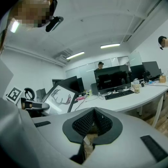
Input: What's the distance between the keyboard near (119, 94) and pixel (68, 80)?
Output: 92.9 centimeters
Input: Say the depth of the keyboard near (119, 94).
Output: 57.1 centimeters
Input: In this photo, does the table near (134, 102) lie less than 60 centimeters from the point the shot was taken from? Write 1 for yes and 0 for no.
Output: 1
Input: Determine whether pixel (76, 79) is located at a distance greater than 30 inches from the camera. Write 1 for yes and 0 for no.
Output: 1
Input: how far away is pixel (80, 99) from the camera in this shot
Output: 91.3 centimeters
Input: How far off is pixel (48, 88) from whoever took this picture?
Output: 267.1 centimeters
